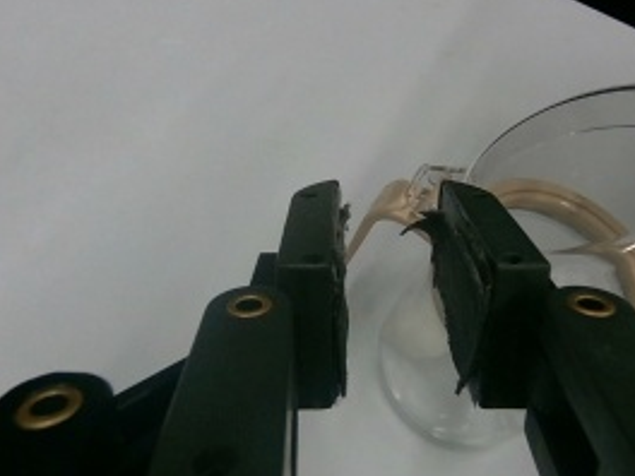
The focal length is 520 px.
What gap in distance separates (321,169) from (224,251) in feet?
0.252

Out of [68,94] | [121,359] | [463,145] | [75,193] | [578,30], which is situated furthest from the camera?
[578,30]

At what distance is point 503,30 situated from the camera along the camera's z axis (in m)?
0.414

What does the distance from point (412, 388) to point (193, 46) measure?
9.75 inches

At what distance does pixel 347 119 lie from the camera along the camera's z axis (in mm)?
326

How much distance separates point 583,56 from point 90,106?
0.372 metres

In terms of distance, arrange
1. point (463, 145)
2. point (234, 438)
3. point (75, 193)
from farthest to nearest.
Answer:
point (463, 145) > point (75, 193) > point (234, 438)

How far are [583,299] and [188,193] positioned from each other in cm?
22.8

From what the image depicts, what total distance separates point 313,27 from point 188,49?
0.091 metres

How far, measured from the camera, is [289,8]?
1.239ft

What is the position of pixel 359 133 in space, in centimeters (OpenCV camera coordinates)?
(2.6, -6.5, 32.1)

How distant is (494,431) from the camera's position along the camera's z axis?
0.233 meters

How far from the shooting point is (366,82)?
348 millimetres

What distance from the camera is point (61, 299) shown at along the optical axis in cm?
23.4

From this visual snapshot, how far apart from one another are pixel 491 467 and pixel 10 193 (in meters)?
0.256

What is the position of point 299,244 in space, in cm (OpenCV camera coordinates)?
(-0.3, 0.1, 8.8)

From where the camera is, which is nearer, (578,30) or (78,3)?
(78,3)

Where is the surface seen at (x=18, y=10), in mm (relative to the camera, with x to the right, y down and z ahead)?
(-181, -138, 327)

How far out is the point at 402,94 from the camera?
13.67 inches

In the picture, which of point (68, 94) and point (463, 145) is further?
point (463, 145)

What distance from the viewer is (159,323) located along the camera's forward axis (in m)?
0.235

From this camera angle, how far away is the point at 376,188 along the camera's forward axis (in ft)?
0.981

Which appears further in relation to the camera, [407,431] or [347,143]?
[347,143]
